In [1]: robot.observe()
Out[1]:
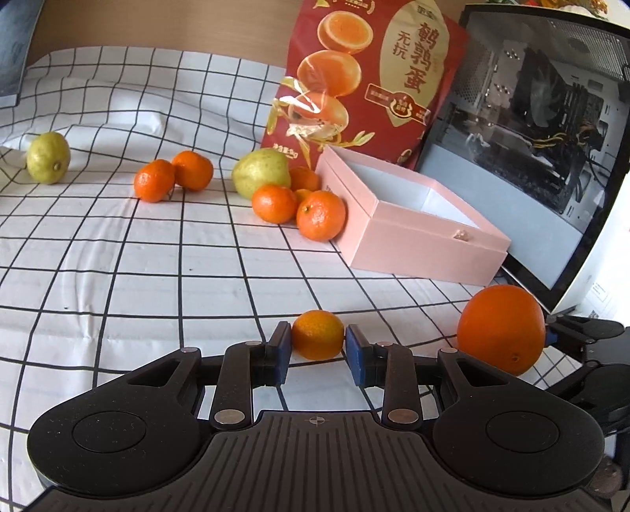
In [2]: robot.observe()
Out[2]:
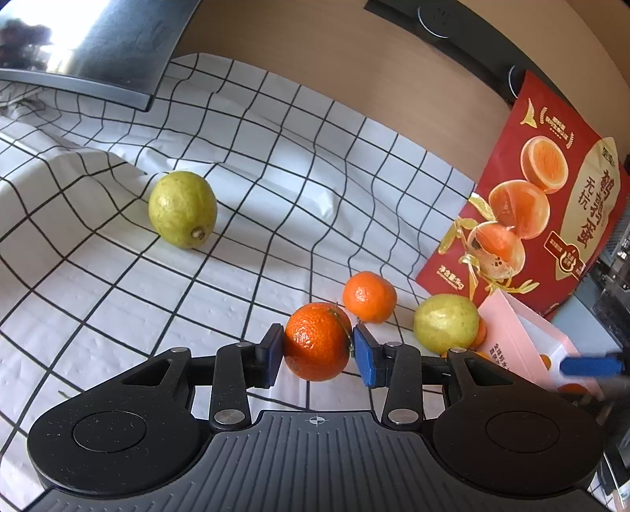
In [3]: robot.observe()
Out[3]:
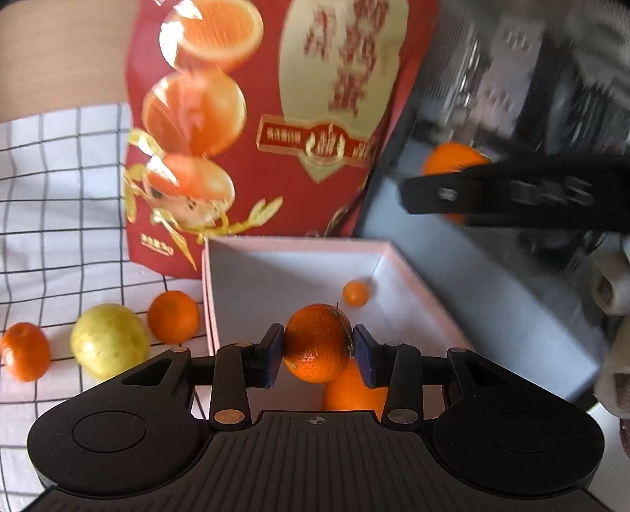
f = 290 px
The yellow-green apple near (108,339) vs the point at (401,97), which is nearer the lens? the yellow-green apple near (108,339)
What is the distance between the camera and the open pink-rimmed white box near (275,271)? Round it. 28 centimeters
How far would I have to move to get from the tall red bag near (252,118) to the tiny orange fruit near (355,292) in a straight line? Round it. 20 centimeters
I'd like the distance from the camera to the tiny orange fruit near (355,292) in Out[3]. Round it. 31 centimeters
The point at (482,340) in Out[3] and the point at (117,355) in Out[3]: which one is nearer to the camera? the point at (117,355) in Out[3]
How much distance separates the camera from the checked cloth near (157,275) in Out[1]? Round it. 18 centimeters
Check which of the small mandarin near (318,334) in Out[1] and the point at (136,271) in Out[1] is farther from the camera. the point at (136,271) in Out[1]
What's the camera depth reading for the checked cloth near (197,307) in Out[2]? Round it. 19 centimeters
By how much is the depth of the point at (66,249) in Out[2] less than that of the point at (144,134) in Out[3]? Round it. 5 centimeters
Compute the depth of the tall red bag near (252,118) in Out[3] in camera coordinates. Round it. 21 centimeters
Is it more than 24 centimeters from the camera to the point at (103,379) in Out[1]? no
